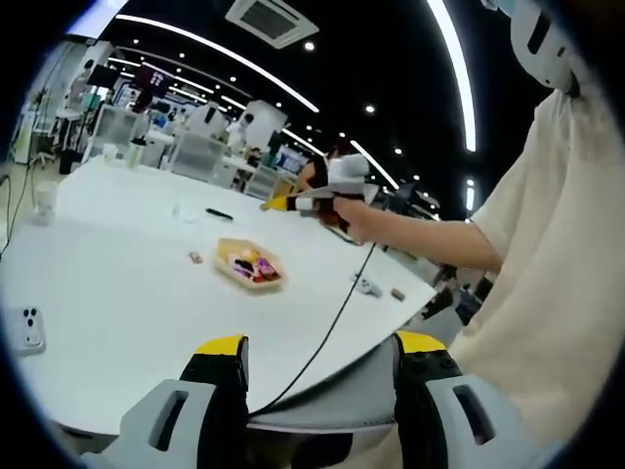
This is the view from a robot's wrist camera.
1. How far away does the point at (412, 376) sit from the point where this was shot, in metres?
0.06
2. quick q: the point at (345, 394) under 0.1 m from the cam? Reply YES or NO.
NO
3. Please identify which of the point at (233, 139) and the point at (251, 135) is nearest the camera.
point at (233, 139)
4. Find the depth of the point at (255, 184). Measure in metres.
3.17
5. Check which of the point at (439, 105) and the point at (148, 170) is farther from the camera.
point at (439, 105)
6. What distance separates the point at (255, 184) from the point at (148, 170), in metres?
2.48
